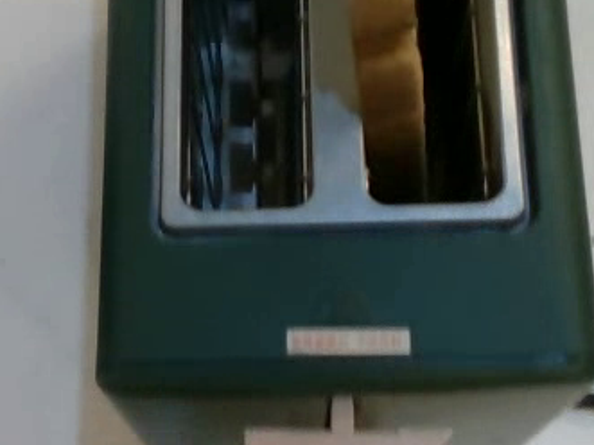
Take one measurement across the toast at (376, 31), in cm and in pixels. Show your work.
Real size ≈ 1.6 cm
Endpoints: (350, 33), (417, 29)
Apparent size = sqrt((417 - 350)^2 + (33 - 29)^2) = 67 px
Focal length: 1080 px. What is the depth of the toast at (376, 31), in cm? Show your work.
Depth = focal length * real size / apparent size = 1080 * 1.6 / 67 = 25.8 cm
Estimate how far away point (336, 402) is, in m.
0.272
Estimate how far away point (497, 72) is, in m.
0.283
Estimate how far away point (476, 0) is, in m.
0.297
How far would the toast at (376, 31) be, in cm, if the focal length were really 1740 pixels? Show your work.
Depth = focal length * real size / apparent size = 1740 * 1.6 / 67 = 41.6 cm
